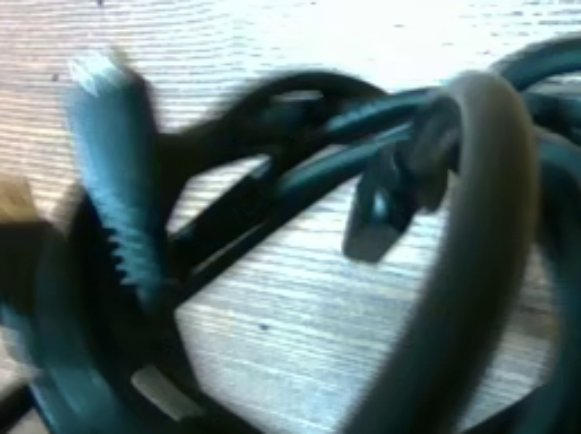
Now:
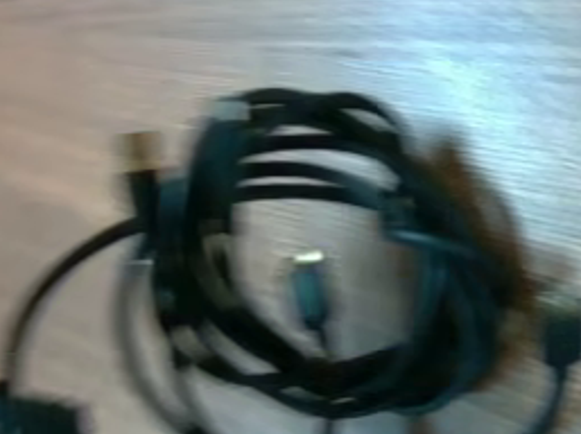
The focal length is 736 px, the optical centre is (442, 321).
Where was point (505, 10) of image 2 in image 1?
out of view
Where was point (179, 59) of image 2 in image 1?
out of view
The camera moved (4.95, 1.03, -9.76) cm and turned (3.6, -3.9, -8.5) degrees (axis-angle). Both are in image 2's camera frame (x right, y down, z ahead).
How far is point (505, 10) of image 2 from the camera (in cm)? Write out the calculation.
In image 1: out of view, so can't triangulate
Depth ~ 25.0 cm
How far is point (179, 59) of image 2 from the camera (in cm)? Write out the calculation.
In image 1: out of view, so can't triangulate
Depth ~ 35.2 cm
